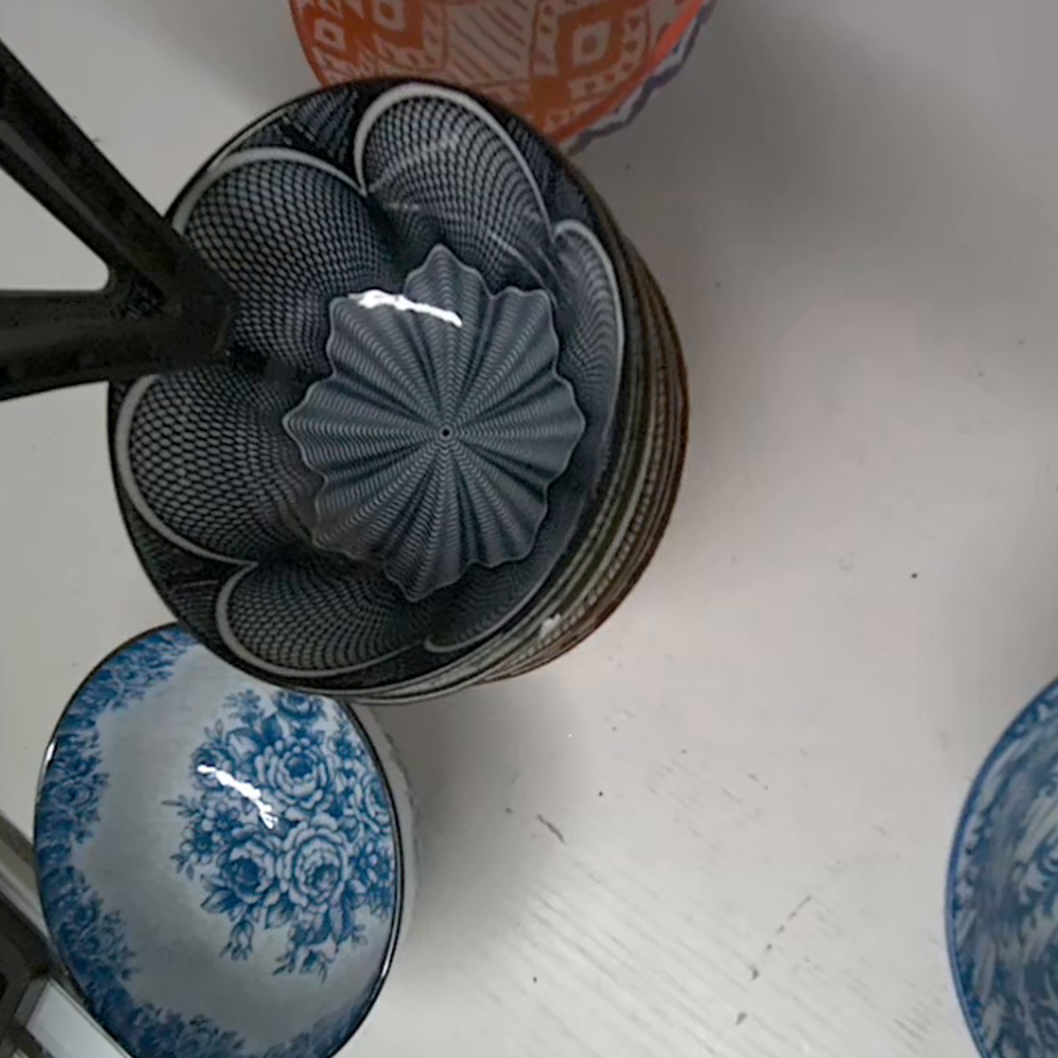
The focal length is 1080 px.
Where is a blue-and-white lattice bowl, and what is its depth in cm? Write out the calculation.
Pixel: (224, 853)
Endpoints: (40, 790), (391, 955)
Size in pixels = √((391 - 40)² + (955 - 790)²) = 388 px
Real size ≈ 11.0 cm
Distance from the camera = focal length · real size / size in pixels = 1080 · 11.0 / 388 = 30.6 cm
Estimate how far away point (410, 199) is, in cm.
23.3
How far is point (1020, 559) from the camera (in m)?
0.263
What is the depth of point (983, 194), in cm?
26.5
